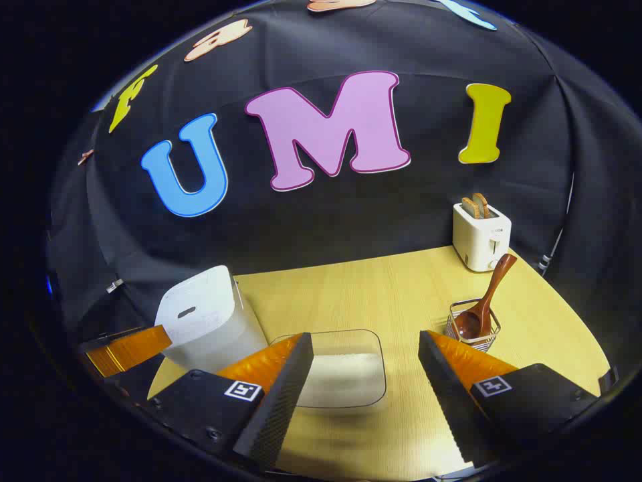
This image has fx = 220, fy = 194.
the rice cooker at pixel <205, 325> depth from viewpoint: 0.308 m.
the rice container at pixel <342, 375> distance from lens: 0.332 m.
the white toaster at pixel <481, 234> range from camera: 0.438 m.
